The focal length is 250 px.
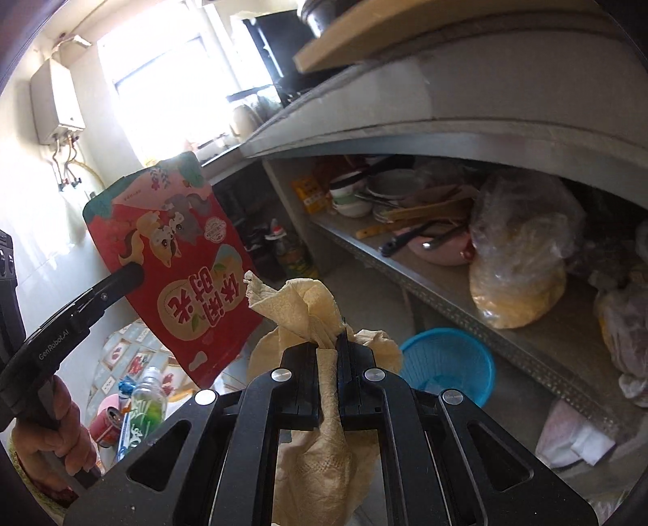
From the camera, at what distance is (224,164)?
1073 mm

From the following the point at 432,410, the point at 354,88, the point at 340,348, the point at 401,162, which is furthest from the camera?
the point at 401,162

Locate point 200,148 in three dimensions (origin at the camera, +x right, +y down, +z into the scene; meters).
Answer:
(-0.885, -0.795, 1.372)

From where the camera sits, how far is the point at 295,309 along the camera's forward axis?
0.100 m

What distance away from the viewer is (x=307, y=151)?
516 mm

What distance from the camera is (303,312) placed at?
0.330 ft

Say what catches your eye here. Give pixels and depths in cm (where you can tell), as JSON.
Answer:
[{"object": "blue basket", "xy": [454, 360], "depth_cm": 59.1}, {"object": "red snack bag", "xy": [174, 259]}]

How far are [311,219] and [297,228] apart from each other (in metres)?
0.166

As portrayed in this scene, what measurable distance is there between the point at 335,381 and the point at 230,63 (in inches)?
78.24

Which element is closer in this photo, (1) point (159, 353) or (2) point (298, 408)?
(2) point (298, 408)

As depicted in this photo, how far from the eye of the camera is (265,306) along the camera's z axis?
100 millimetres

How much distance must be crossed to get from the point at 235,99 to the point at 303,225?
64.2 cm

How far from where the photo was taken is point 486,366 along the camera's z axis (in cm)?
44.8

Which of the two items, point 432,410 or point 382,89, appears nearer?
point 432,410

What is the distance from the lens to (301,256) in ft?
3.993

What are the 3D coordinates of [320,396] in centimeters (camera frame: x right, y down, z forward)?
(-0.4, 4.3, 7.4)

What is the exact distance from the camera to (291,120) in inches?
15.00

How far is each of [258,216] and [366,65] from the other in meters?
1.456
